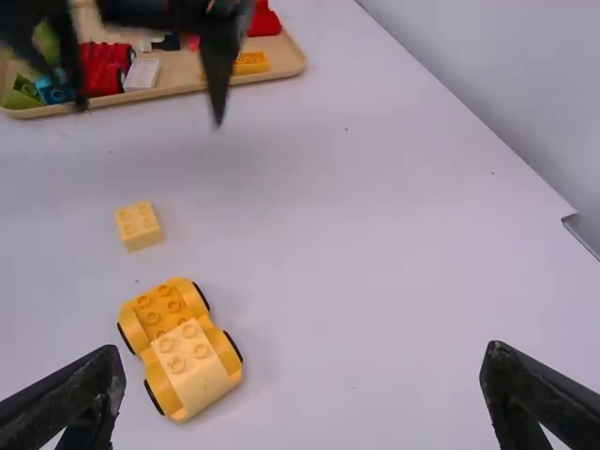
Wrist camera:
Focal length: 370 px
Would the loose block make it through a 2.2 cm-wide passage? Answer yes or no. Answer: no
Which is nearer to the camera, would you say: the loose block or the car? Answer: car
